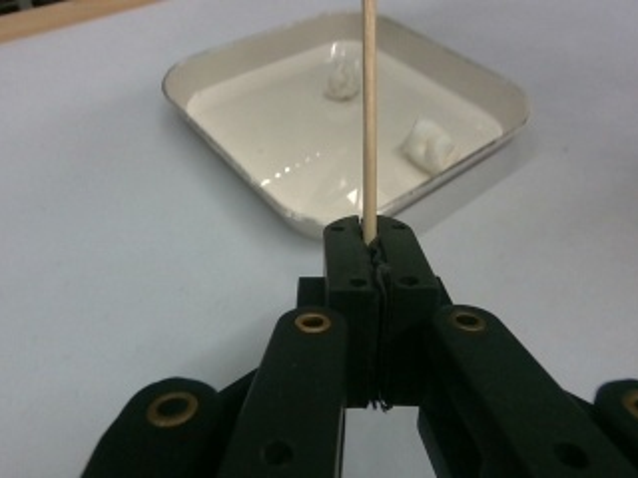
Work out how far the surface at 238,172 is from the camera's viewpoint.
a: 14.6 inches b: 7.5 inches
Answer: b
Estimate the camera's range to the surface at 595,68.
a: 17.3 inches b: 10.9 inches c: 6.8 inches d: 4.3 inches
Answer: b
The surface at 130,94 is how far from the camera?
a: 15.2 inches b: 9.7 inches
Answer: b
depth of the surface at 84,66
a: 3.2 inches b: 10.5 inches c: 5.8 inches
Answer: b
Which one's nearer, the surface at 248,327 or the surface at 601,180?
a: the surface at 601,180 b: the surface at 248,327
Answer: b
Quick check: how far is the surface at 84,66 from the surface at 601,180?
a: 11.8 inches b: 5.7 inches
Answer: a
